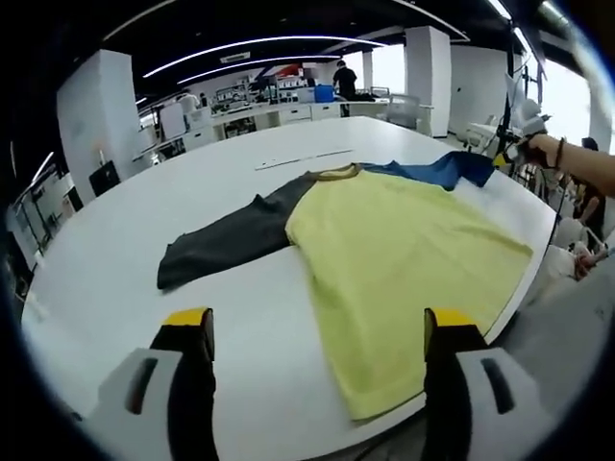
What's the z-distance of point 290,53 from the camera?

Estimated at 489.0 cm.

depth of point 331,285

About 21.8 cm.

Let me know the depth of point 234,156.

Point 234,156 sits about 65.9 cm away.

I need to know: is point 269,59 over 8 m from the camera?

nope

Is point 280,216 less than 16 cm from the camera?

nope

